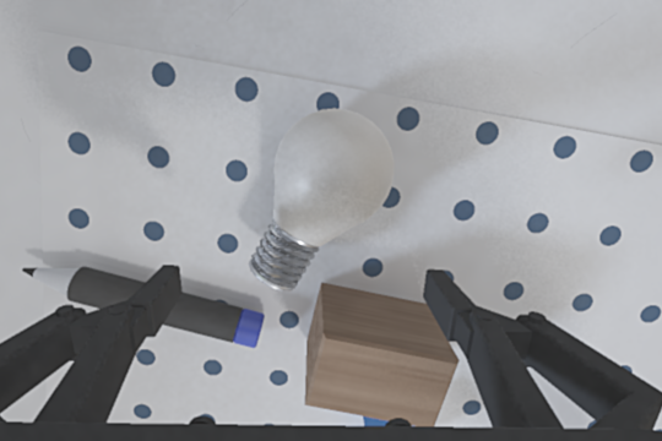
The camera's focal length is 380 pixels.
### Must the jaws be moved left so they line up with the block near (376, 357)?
No.

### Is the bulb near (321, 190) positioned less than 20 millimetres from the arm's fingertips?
No.

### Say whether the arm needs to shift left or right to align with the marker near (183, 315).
Left.

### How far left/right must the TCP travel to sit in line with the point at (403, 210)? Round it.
5 centimetres right.

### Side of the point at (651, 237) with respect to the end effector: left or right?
Right.

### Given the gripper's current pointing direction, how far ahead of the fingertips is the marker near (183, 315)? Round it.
4 centimetres.

